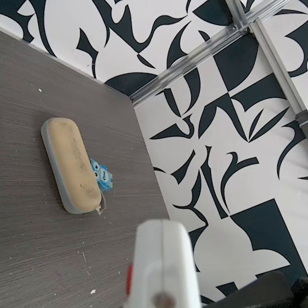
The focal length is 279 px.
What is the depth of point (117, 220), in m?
0.628
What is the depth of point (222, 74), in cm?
87.6
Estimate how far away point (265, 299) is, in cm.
17.0
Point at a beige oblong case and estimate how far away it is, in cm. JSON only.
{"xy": [71, 164], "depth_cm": 50.7}
